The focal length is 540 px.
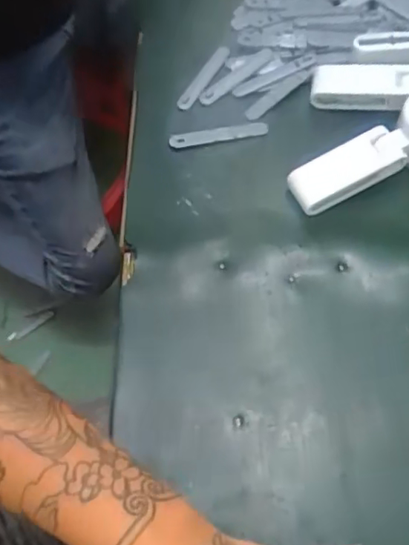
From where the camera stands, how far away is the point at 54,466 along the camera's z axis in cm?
32.0

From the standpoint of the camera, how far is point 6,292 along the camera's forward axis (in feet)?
4.256

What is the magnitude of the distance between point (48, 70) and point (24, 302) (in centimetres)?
63.3

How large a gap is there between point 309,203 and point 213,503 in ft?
0.832

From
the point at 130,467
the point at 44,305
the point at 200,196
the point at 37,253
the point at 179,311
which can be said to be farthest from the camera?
the point at 44,305

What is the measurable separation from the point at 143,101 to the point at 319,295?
306mm

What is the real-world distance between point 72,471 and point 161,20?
77.5cm

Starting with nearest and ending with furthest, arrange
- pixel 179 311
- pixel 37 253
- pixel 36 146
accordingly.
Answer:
1. pixel 179 311
2. pixel 36 146
3. pixel 37 253

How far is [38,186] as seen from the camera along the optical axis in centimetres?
84.7

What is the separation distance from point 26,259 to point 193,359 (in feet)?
2.245

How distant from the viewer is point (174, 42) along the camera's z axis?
3.036 feet

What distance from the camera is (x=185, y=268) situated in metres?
0.460

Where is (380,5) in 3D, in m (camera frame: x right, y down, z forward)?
(0.198, -0.301, 0.602)

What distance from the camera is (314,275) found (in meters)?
0.450

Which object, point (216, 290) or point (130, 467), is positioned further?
point (216, 290)

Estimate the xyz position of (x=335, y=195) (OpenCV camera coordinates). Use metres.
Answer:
(0.114, -0.068, 0.467)

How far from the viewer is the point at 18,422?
1.106 feet

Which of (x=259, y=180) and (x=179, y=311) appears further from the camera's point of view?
(x=259, y=180)

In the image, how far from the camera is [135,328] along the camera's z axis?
0.436m

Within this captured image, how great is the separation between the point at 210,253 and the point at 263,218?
58 millimetres

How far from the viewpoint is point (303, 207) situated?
1.541 feet

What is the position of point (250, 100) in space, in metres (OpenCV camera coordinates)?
(0.047, -0.174, 0.551)

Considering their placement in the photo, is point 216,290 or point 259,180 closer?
point 216,290
